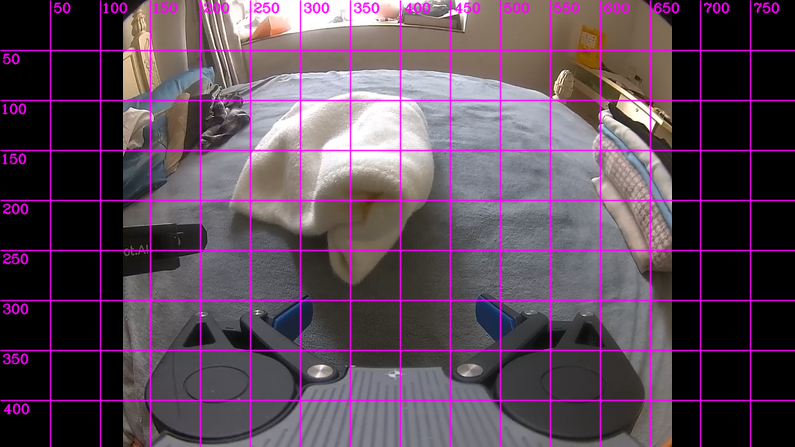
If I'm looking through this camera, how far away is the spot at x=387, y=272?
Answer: approx. 27.7 centimetres
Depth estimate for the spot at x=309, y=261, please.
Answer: approx. 28.0 centimetres
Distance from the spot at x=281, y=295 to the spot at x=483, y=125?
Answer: approx. 52.0 centimetres
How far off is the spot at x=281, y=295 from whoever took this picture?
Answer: approx. 25.3 centimetres
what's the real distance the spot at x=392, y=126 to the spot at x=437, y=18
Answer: approx. 153.5 centimetres
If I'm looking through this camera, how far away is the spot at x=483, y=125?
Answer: approx. 51.6 centimetres
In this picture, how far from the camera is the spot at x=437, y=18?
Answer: approx. 114.0 centimetres
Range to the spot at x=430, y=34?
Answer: approx. 114.9 centimetres
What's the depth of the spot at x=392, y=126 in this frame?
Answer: approx. 25.4 centimetres
